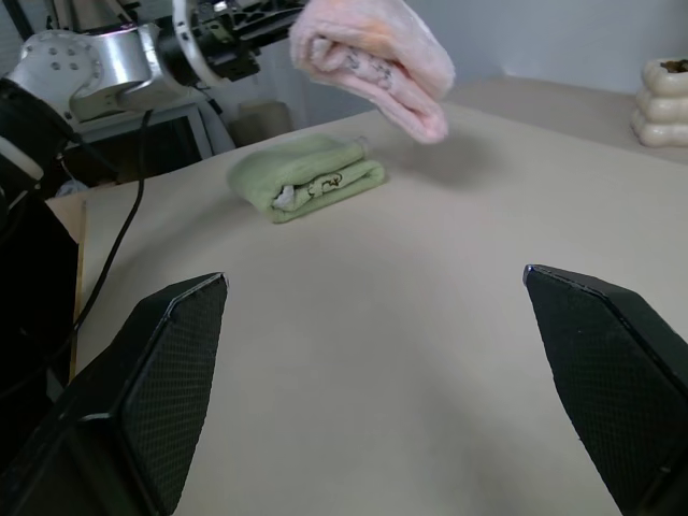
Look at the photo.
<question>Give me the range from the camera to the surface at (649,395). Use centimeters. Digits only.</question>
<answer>6.2</answer>
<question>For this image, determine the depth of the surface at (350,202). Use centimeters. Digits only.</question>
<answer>46.9</answer>
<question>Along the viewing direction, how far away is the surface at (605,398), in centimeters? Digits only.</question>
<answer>7.1</answer>
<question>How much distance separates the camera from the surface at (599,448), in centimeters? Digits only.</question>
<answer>7.3</answer>
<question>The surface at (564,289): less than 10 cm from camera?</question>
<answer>yes</answer>
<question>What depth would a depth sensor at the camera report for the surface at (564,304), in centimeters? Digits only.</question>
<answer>8.5</answer>
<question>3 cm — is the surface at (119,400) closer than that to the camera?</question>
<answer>no</answer>
